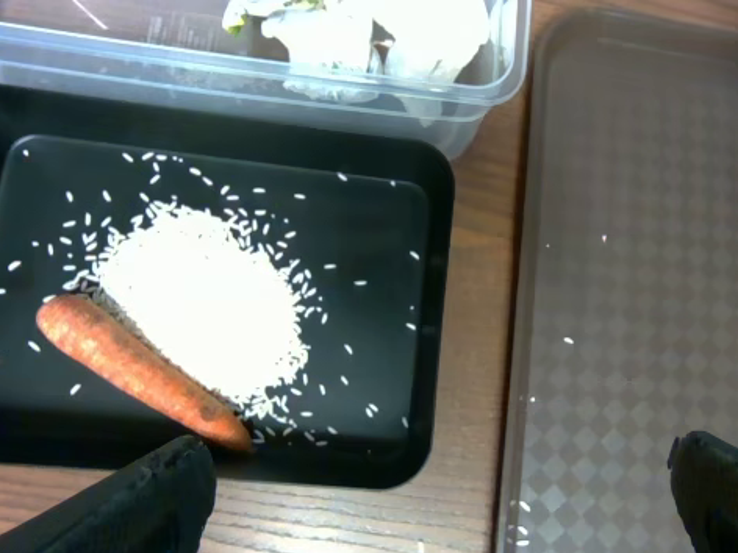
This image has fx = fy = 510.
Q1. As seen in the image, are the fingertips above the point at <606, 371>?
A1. No.

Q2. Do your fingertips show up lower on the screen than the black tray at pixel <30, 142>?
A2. Yes.

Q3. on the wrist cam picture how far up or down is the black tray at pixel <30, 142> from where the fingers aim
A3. 1.6cm up.

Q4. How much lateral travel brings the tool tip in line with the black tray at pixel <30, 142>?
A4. 24.0cm left.

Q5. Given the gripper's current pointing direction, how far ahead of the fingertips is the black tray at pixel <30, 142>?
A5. About 23.0cm.

